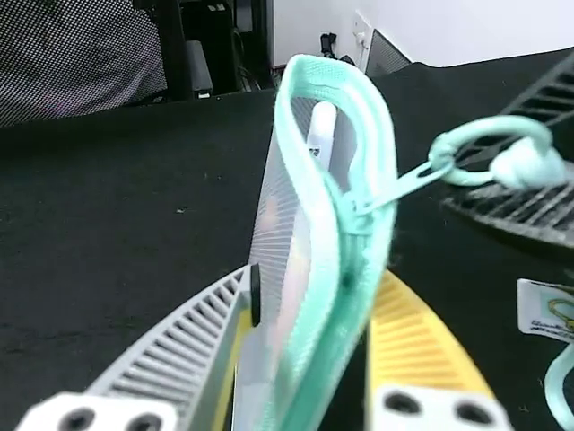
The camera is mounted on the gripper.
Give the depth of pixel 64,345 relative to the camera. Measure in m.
~0.302 m.
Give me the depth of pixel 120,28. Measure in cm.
~61.2 cm.
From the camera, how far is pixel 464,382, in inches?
~3.3 in.
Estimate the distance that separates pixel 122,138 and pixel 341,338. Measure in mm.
~411 mm.
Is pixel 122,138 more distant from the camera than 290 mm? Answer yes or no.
Yes.
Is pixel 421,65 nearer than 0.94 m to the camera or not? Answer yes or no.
Yes.
